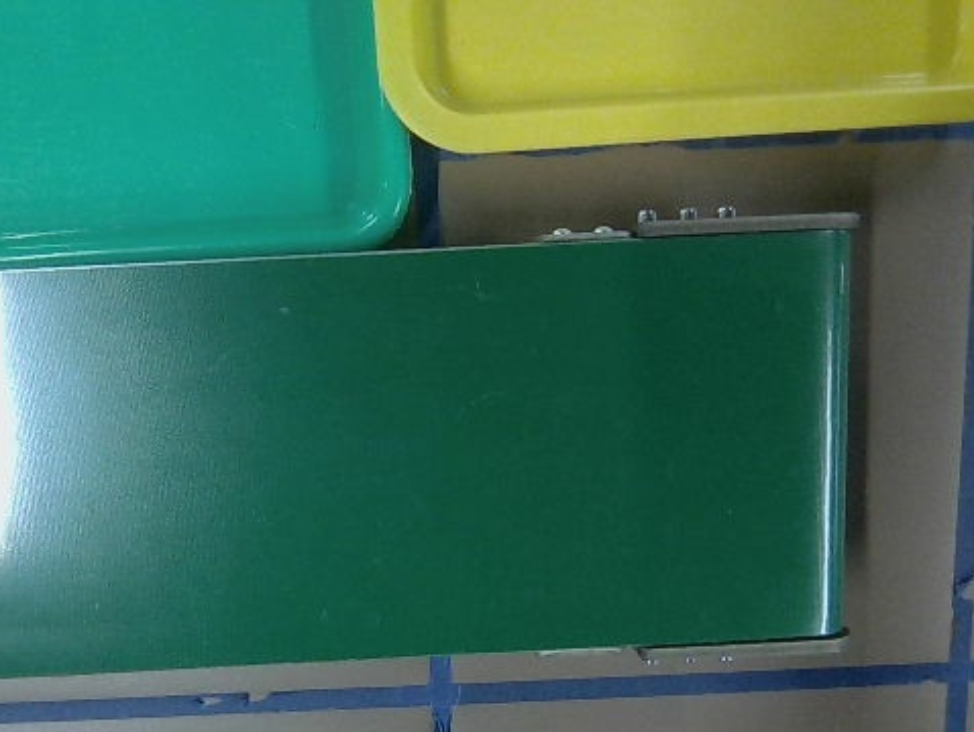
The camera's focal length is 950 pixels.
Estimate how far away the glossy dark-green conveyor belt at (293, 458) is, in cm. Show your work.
Actual size ~ 14.6 cm
Opposite edges: (285, 259), (303, 659)
Apparent size = sqrt((303 - 285)**2 + (659 - 259)**2) = 400 px
Depth = focal length * actual size / apparent size = 950 * 14.6 / 400 = 34.7 cm
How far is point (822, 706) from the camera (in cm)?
43.5
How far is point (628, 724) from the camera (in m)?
0.436
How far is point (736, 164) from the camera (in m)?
0.395
